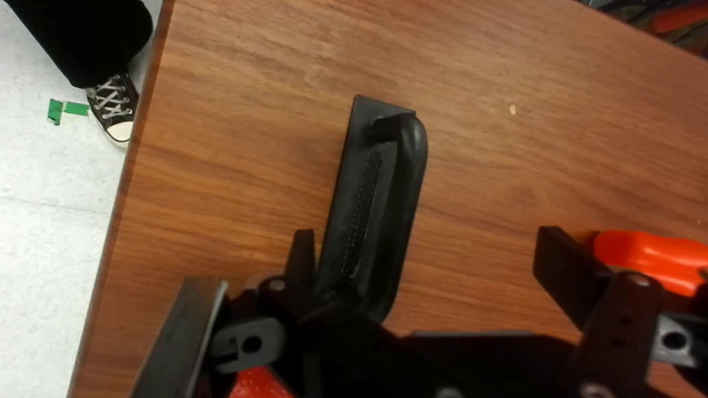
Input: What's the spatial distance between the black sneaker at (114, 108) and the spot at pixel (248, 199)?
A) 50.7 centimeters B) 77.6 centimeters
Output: B) 77.6 centimeters
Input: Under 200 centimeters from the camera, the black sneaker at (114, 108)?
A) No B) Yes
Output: B) Yes
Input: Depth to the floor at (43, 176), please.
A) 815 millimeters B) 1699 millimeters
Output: A) 815 millimeters
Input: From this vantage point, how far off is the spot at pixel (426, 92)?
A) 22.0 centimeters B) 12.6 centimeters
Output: A) 22.0 centimeters
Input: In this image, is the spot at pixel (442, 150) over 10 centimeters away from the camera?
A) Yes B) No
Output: A) Yes
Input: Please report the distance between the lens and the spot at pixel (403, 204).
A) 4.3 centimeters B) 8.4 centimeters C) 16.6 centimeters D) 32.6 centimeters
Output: C) 16.6 centimeters
